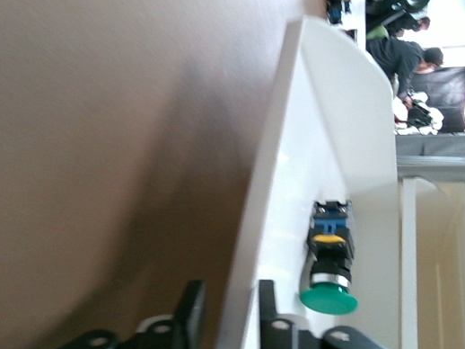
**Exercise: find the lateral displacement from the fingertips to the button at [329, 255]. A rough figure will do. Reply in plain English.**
The side-to-side move that centers the gripper on the button at [329, 255] is 0.07 meters to the right.

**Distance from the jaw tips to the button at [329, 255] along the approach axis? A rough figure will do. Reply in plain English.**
To be level with the button at [329, 255], the gripper must still advance 0.10 meters.

